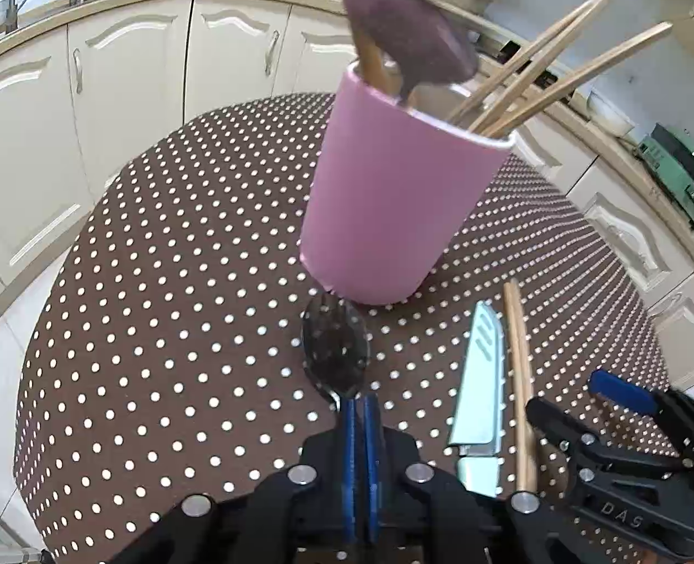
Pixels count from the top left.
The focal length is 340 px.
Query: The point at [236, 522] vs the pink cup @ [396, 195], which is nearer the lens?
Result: the point at [236, 522]
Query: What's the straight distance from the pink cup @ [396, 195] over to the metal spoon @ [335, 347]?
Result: ~66 mm
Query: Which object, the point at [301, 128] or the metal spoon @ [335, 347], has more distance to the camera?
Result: the point at [301, 128]
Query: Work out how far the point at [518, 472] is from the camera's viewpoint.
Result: ~132 mm
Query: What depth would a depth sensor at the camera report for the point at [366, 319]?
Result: ~164 mm
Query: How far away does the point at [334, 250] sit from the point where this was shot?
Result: ~154 mm
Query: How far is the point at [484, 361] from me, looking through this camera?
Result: ~166 mm
